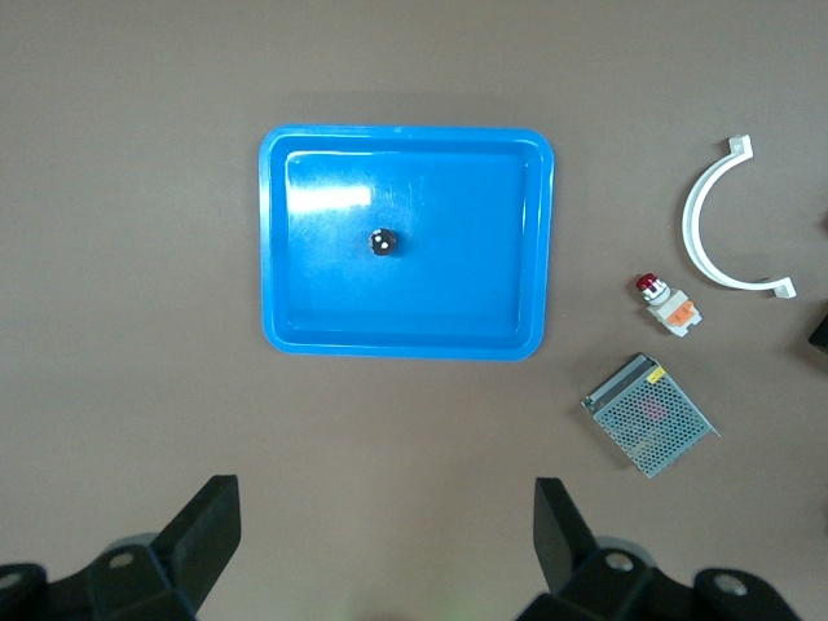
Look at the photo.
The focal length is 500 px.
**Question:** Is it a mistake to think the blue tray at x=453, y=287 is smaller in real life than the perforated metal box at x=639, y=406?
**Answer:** yes

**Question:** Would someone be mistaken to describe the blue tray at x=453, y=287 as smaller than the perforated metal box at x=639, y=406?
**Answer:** yes

